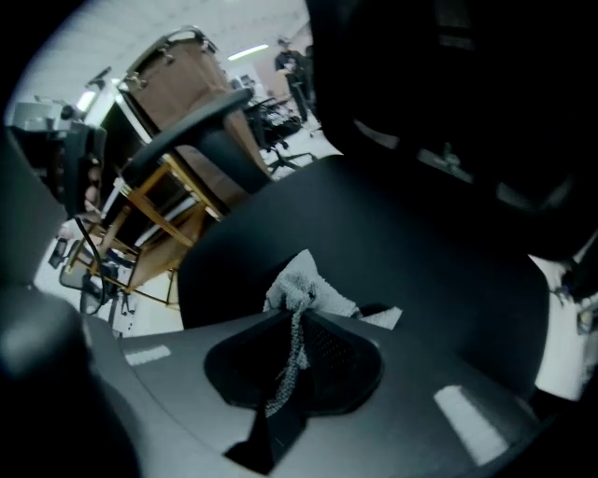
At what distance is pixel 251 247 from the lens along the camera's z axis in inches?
8.13

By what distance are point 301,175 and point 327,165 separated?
0.203 ft

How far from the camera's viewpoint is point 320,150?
1.55 metres

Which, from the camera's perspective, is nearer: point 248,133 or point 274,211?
point 274,211

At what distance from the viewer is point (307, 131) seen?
2054 millimetres

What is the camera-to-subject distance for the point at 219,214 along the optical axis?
0.58 meters

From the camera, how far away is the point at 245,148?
19.10 inches

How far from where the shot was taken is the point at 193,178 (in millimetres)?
475

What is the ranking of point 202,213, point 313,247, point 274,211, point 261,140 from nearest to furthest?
point 313,247, point 274,211, point 202,213, point 261,140

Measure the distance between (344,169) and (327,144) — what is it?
180.6cm

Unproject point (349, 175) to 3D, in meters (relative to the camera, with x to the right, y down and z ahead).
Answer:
(0.095, -0.126, 0.249)

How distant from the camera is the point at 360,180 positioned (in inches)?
9.27

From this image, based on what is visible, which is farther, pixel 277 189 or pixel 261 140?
pixel 261 140

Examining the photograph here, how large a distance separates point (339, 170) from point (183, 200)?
0.70 metres

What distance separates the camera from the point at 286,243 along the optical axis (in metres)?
0.20

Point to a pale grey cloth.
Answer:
[305,285]

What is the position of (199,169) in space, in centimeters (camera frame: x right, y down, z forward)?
(-40.5, -28.8, 46.7)

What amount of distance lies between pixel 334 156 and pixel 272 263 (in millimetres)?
279
